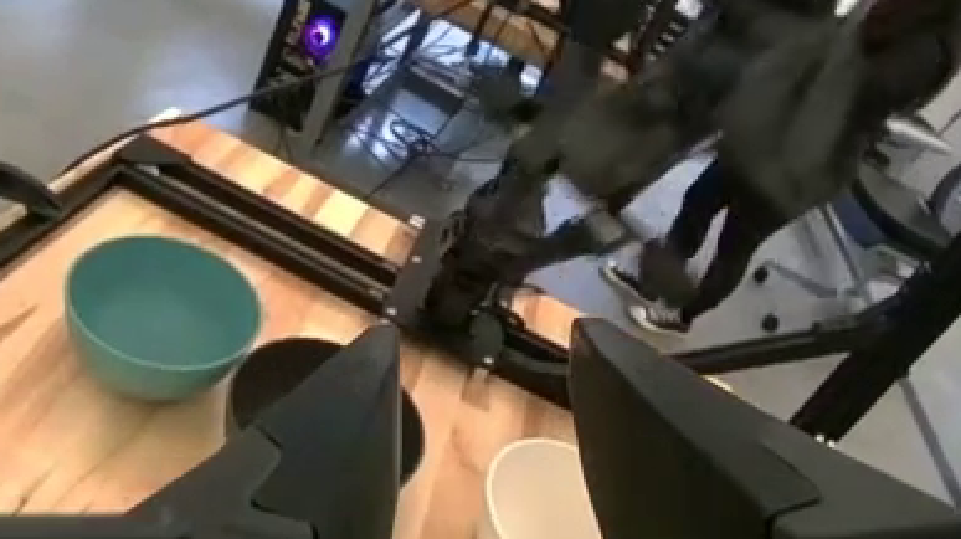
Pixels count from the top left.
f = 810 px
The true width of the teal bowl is 14 centimeters.
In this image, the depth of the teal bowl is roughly 66 centimeters.
